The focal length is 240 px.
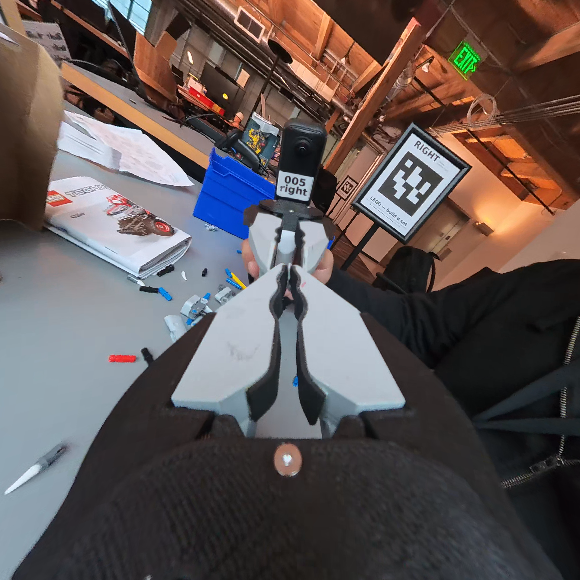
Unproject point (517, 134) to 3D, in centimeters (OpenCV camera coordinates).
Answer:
(323.2, -220.3, 345.6)

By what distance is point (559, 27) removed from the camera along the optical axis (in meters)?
2.555

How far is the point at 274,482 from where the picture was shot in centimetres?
4.7

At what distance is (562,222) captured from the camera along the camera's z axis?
2464 mm

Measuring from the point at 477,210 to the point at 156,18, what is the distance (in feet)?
24.779

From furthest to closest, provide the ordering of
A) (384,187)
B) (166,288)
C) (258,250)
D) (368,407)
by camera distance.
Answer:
(384,187) → (166,288) → (258,250) → (368,407)

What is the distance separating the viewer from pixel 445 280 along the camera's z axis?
475.4cm

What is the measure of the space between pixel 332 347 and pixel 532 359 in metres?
0.338

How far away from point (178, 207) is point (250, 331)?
0.434m

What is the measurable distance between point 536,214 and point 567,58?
232.9 centimetres

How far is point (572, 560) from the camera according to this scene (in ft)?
0.616

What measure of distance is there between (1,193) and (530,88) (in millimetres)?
5009

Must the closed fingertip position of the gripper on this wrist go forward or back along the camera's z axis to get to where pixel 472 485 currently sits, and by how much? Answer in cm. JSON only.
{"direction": "back", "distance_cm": 10.3}

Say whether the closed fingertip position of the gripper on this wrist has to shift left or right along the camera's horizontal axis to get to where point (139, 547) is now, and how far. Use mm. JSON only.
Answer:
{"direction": "left", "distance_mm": 24}

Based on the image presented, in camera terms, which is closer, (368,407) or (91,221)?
(368,407)

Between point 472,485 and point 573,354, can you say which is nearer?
point 472,485

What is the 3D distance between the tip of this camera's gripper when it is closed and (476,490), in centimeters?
12.3

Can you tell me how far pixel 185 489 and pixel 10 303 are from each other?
0.673 feet

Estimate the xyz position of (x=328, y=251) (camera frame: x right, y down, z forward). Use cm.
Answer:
(4.6, -4.6, 29.0)

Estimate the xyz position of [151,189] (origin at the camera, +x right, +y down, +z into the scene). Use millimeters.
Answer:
(-250, -181, 437)

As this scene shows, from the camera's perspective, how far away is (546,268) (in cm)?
34.7

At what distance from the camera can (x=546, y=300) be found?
0.309 metres

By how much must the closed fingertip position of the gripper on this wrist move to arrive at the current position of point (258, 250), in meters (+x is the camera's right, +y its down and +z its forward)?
(-0.023, -0.015, 0.031)

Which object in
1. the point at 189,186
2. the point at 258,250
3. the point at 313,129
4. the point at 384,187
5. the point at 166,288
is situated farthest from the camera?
the point at 384,187

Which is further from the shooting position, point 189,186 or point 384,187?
point 384,187

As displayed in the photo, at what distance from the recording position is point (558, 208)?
4187 mm

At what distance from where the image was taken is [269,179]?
106.4 cm
